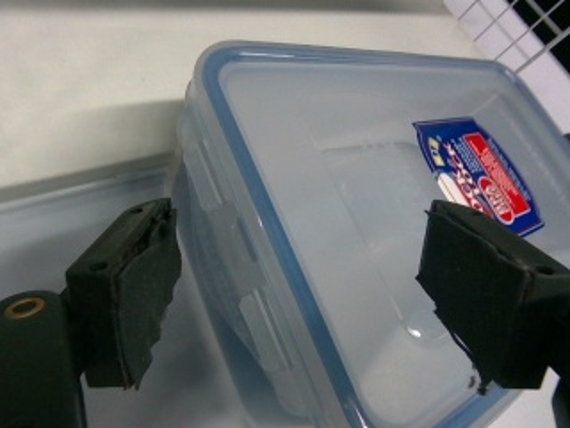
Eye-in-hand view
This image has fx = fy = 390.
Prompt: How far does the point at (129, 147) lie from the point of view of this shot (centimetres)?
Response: 14.8

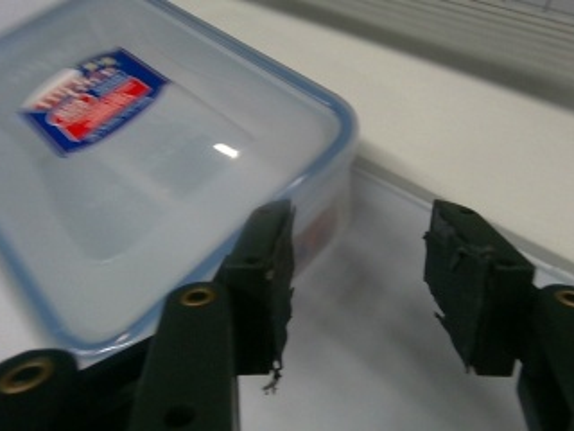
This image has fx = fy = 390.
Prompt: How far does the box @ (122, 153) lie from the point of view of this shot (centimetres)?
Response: 14.8

